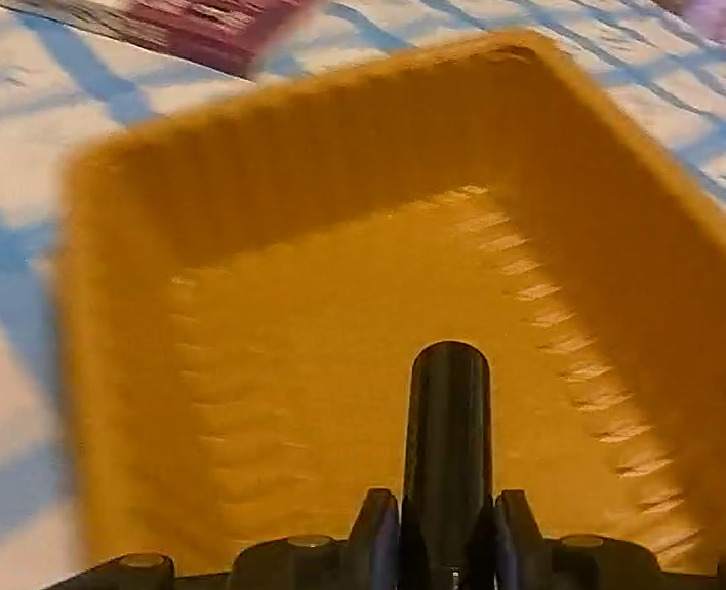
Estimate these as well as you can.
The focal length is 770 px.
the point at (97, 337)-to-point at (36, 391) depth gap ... 3.9 cm
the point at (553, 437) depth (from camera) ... 25.8 cm
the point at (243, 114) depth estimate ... 29.7 cm
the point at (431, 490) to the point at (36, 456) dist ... 16.3 cm
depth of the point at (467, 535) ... 13.7 cm
